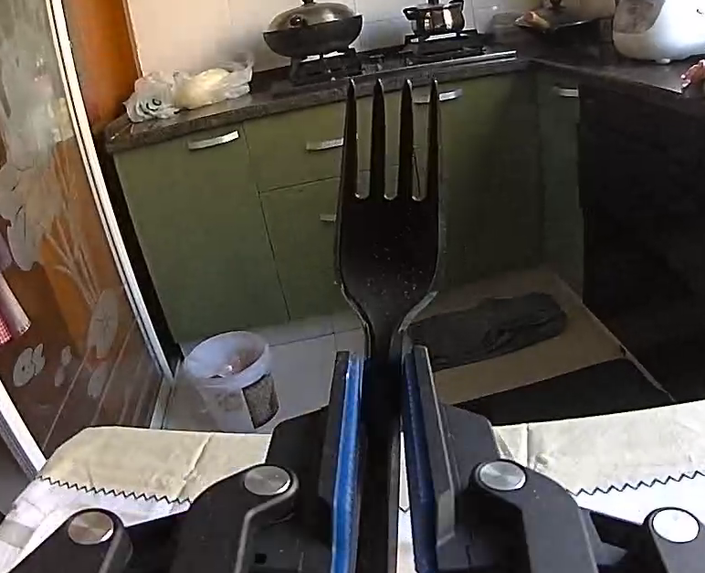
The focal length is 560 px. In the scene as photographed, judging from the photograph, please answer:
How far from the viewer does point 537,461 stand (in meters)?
0.349

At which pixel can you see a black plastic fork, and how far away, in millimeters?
(386, 217), 130 millimeters

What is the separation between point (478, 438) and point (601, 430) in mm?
315

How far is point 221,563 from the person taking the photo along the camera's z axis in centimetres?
6.5

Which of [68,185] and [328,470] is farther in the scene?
[68,185]

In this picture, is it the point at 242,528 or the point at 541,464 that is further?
the point at 541,464

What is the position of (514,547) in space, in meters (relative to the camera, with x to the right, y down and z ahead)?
(0.022, 0.037, 0.070)

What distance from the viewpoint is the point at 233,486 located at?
8.0 centimetres

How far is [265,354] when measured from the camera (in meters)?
1.508

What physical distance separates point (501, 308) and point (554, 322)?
19.1cm

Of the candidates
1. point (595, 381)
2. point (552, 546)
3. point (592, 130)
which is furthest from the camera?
point (595, 381)

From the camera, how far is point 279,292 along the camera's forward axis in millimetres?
1788

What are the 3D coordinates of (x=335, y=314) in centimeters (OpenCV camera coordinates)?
(-5.6, 9.3, 185.4)

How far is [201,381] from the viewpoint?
56.99 inches

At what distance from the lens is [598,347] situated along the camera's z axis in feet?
4.904

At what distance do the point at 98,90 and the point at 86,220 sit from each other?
45.7 centimetres

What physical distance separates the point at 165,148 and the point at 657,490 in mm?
1512

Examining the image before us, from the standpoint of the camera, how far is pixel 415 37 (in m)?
1.803
